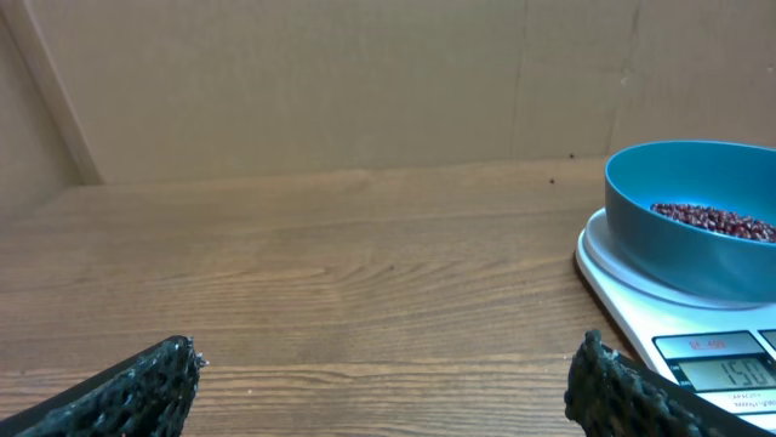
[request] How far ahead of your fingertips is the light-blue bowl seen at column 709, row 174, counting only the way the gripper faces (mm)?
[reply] approx. 267mm
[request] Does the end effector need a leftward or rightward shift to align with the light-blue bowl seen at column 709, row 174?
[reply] right
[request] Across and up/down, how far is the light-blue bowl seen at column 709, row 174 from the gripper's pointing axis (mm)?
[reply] right 292mm; down 47mm
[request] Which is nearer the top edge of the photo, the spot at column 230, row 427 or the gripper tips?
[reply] the gripper tips
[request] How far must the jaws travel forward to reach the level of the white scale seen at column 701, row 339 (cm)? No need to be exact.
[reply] approx. 13cm
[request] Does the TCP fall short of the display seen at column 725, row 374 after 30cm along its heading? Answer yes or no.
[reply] no
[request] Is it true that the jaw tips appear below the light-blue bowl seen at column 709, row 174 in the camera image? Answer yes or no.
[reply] yes
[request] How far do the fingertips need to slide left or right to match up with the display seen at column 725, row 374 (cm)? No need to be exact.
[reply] right 21cm
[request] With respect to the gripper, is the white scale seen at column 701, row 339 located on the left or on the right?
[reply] right
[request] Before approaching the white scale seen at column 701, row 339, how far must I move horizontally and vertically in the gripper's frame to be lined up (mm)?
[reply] right 216mm; down 120mm
